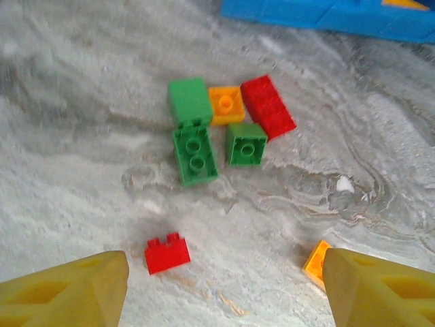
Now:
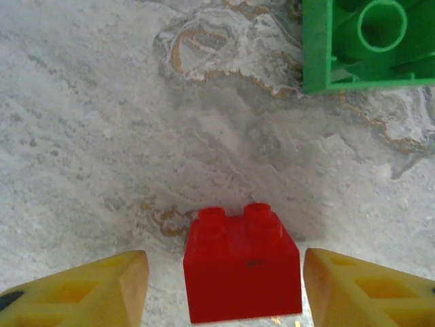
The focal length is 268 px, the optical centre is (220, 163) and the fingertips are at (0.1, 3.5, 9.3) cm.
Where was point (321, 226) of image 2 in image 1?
[202, 239]
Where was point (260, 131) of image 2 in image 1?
[168, 204]
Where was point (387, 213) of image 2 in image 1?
[228, 228]
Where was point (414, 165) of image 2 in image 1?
[232, 206]
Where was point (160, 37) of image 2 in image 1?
[124, 175]
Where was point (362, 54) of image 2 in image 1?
[195, 171]
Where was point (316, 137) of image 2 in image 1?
[191, 202]
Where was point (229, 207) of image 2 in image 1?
[160, 238]
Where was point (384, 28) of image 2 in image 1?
[200, 162]
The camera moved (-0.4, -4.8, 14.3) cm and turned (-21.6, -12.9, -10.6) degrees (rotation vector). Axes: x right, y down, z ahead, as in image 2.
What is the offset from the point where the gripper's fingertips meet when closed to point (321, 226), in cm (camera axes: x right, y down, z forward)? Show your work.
Same point in image 1: (202, 239)
Lens distortion: small
Without the rotation = (202, 239) rotated by (21.6, 12.9, 10.6) degrees = (259, 137)
Disparity in y = 137 - 226 = -89 px
Pixels from centre = 137 - 163 = -26 px
Depth = (focal length × move down - pixels from centre × move ahead) / disparity = (268 × (-4.8) - (-26) × 14.3) / (-89) = (-1286.4 - (-371.8)) / (-89) = -914.6 / (-89) = 10.3 cm
Right of the camera = (x - centre x) × depth / focal length = (321 - 220) × 10.3 / 268 = 3.9 cm
Down from the camera = (y - centre y) × depth / focal length = (226 - 163) × 10.3 / 268 = 2.4 cm
Offset = (right, down, depth) - fingertips = (3.9, 2.4, 10.3) - (0.1, 3.5, 9.3) = (3.8, -1.1, 1.0) cm
Between the fingers? maybe
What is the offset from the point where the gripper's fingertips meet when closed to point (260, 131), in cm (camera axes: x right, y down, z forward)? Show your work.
Same point in image 1: (168, 204)
Lens distortion: small
Without the rotation = (168, 204) rotated by (21.6, 12.9, 10.6) degrees = (232, 97)
Disparity in y = 97 - 131 = -34 px
Pixels from centre = 97 - 163 = -66 px
Depth = (focal length × move down - pixels from centre × move ahead) / disparity = (268 × (-4.8) - (-66) × 14.3) / (-34) = (-1286.4 - (-943.8)) / (-34) = -342.6 / (-34) = 10.1 cm
Right of the camera = (x - centre x) × depth / focal length = (260 - 220) × 10.1 / 268 = 1.5 cm
Down from the camera = (y - centre y) × depth / focal length = (131 - 163) × 10.1 / 268 = -1.2 cm
Offset = (right, down, depth) - fingertips = (1.5, -1.2, 10.1) - (0.1, 3.5, 9.3) = (1.4, -4.7, 0.8) cm
Between the fingers? no
